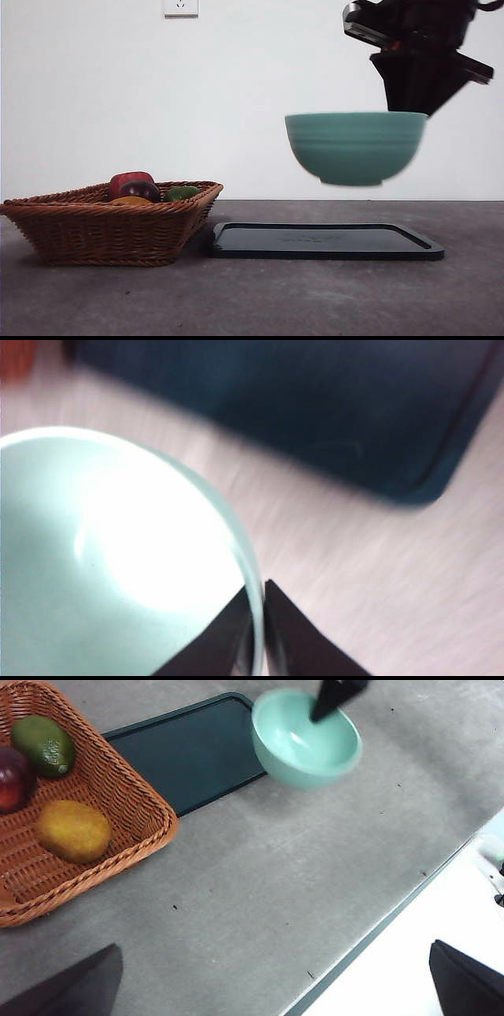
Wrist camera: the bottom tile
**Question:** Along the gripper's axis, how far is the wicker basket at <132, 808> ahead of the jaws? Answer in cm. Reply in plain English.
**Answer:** The remaining forward travel before the fingers are even with the wicker basket at <132, 808> is 33.6 centimeters.

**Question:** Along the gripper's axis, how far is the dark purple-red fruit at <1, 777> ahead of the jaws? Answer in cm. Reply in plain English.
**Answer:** The remaining forward travel before the fingers are even with the dark purple-red fruit at <1, 777> is 30.5 centimeters.

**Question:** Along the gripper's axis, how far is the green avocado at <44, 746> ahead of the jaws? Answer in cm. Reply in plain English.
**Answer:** The remaining forward travel before the fingers are even with the green avocado at <44, 746> is 35.5 centimeters.

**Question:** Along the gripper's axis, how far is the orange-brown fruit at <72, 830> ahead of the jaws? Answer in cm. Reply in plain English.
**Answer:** The remaining forward travel before the fingers are even with the orange-brown fruit at <72, 830> is 27.9 centimeters.

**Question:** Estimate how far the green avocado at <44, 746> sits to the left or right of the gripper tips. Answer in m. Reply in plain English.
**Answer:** With respect to the gripper tips, the lateral displacement of the green avocado at <44, 746> is 0.251 meters left.

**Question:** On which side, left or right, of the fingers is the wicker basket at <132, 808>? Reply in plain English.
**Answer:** Relative to the gripper, the wicker basket at <132, 808> is on the left.

